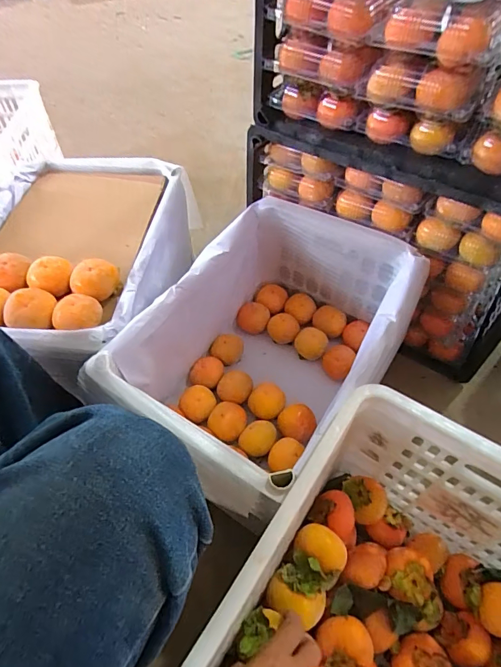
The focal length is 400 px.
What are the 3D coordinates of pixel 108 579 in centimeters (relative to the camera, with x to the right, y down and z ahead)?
(-8.0, 13.9, 22.7)

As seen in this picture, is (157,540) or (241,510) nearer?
(157,540)

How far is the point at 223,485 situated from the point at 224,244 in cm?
34.9

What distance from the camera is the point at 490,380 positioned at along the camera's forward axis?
74.6cm

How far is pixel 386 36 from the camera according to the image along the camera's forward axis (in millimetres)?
485

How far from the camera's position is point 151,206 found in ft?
2.246

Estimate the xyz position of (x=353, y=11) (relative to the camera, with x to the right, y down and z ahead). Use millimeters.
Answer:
(128, -401, 502)

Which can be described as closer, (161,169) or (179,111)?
(161,169)

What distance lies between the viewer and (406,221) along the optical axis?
0.619 metres

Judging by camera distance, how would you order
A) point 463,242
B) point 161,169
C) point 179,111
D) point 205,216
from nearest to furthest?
point 463,242
point 161,169
point 205,216
point 179,111

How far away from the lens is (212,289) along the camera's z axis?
25.05 inches

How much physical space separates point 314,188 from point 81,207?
395mm

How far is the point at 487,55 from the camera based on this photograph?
44.9 centimetres

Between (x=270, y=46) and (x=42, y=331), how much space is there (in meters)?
0.513

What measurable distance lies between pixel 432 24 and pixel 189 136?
0.934 metres

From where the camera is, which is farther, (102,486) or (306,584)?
(306,584)

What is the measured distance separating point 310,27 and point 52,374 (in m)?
0.566

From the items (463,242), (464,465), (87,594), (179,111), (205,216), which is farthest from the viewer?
(179,111)

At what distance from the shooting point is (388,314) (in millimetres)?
531

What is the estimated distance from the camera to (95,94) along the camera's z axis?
4.517 feet

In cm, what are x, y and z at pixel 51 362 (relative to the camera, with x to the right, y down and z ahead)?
(-25.9, 3.8, 52.4)

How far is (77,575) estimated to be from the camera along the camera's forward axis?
22.4 cm

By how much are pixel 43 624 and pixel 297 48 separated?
664 mm
